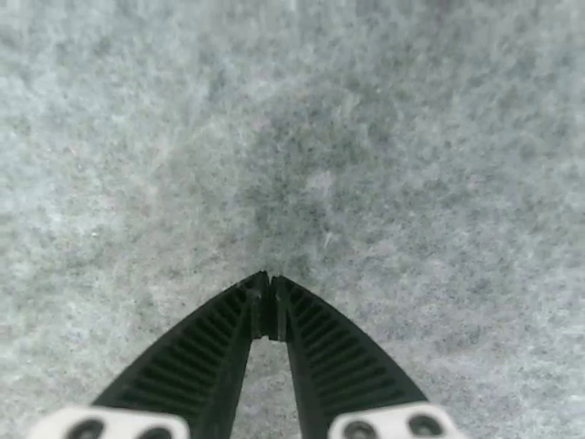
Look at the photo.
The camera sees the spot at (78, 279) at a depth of 13.2 centimeters.
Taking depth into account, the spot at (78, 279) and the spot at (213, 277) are 4.3 centimeters apart.
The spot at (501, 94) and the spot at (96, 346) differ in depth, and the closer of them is the spot at (501, 94).
